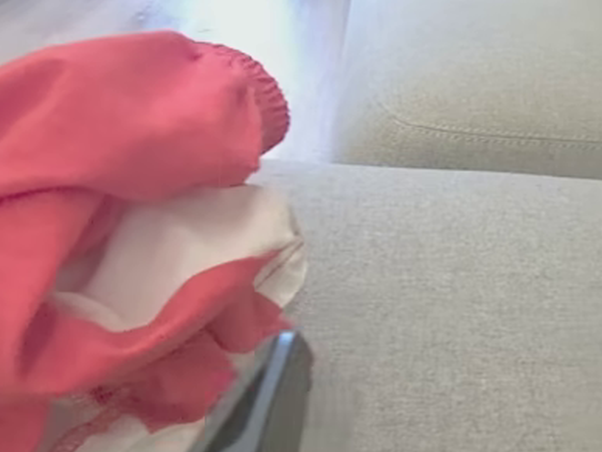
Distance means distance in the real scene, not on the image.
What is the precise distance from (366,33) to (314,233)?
532mm

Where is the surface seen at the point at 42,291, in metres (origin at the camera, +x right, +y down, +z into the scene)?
(-0.055, 0.015, 0.178)

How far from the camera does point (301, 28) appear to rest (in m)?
2.11

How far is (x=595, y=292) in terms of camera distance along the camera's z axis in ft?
1.05

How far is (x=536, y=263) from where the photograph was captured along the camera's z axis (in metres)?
0.34

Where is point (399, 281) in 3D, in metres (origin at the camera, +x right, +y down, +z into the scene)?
(0.044, 0.025, 0.333)

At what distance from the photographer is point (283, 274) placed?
0.27 meters

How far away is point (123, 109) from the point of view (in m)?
0.20

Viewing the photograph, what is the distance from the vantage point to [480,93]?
0.65 meters

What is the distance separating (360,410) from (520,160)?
39.8 centimetres

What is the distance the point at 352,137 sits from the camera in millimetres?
693

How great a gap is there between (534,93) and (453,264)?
351mm

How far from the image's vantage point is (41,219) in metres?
0.19

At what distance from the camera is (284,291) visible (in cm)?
26.8

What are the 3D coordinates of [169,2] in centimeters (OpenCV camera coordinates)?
(-34.5, -61.0, 224.7)

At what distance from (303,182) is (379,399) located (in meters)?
0.20
